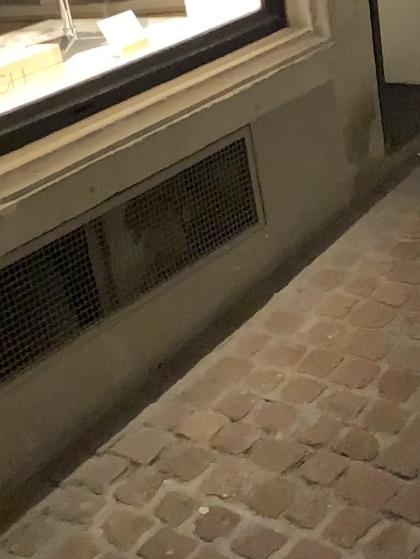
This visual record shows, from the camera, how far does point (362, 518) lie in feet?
6.57

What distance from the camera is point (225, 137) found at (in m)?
2.66

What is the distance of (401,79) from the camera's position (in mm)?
3976

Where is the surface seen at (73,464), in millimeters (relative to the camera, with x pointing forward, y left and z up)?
(2319, 299, -402)

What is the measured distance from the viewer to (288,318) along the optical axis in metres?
2.67

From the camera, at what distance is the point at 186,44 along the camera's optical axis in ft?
9.10

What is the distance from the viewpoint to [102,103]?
2.46 metres

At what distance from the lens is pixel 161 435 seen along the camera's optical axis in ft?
7.66

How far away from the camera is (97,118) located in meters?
2.41

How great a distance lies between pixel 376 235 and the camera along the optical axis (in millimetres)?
2948
